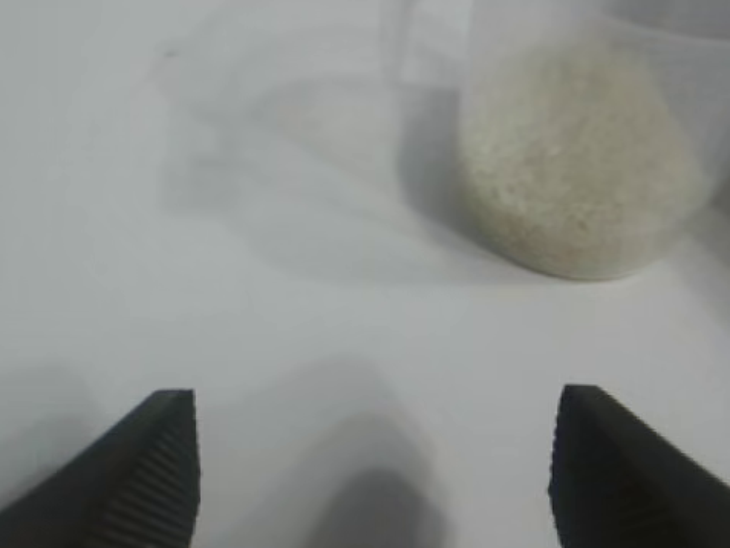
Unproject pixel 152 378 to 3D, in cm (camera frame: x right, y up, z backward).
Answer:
(-4.5, -2.2, -17.0)

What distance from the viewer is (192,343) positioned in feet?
0.573

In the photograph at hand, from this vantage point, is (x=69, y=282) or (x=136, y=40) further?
(x=136, y=40)

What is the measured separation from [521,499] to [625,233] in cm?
6.2

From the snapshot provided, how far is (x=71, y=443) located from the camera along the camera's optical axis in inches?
6.40

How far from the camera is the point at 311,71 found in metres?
0.222

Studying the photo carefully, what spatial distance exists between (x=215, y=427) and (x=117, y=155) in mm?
81

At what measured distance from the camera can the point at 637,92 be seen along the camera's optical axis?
0.458 feet

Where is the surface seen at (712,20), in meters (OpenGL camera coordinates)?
(0.081, 0.059, -0.183)

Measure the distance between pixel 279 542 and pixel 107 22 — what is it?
0.161 metres

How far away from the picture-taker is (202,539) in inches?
5.97

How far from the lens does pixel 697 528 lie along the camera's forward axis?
80 mm

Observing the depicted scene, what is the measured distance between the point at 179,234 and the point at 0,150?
0.055 metres

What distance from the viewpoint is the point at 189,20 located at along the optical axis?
235mm

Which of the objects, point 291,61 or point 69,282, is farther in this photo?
point 291,61

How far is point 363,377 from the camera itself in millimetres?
170

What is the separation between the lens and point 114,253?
7.39 inches

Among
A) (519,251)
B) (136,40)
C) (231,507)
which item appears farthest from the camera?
(136,40)

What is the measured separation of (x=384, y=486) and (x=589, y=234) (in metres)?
0.070

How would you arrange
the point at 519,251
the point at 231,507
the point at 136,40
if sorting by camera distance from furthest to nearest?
the point at 136,40, the point at 519,251, the point at 231,507

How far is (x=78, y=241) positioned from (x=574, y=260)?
117 millimetres

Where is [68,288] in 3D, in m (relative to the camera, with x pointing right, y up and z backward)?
(-0.067, -0.003, -0.182)

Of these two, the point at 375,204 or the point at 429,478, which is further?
the point at 375,204
